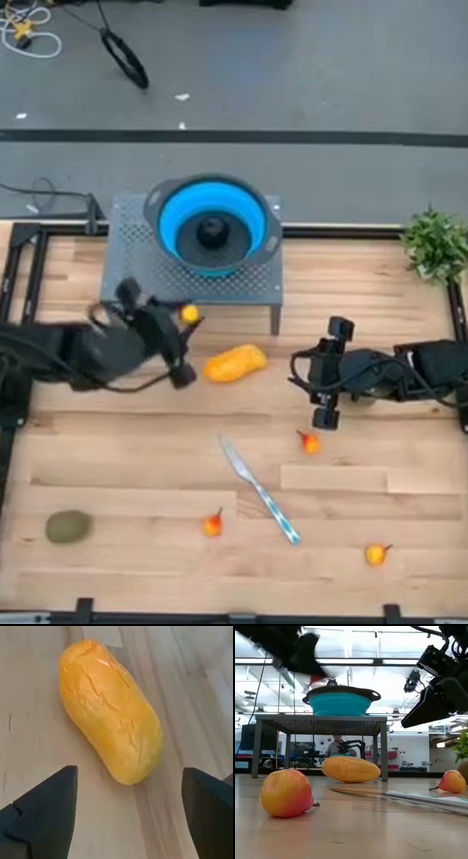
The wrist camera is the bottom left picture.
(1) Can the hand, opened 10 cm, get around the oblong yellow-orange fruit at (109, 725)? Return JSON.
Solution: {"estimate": true}
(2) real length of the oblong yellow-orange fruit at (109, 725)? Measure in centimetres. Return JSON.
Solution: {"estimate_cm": 11.2}
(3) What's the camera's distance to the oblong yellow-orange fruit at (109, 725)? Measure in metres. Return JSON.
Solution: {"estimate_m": 0.215}
